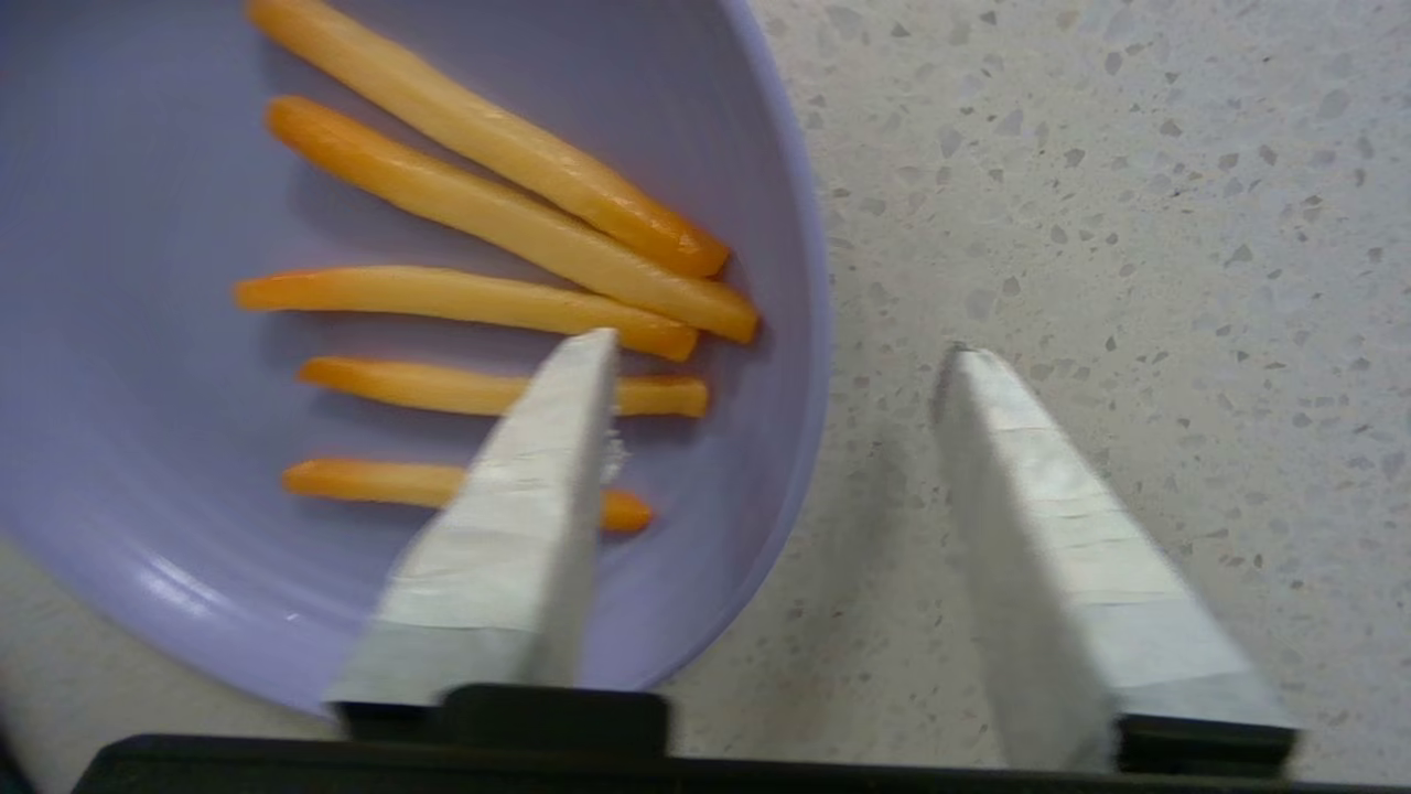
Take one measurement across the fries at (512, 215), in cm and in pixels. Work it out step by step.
Real span ≈ 1.1 cm
Edge pixels: (499, 247), (522, 195)
Apparent span = √((522 - 499)² + (247 - 195)²) = 57 px
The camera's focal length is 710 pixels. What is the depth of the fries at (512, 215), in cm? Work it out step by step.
Distance = focal length × real span / apparent span = 710 × 1.1 / 57 = 13.7 cm
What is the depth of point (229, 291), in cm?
16.4
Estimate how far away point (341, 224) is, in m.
0.155
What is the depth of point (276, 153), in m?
0.151
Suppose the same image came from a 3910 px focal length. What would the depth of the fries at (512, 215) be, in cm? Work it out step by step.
Distance = focal length × real span / apparent span = 3910 × 1.1 / 57 = 75.5 cm
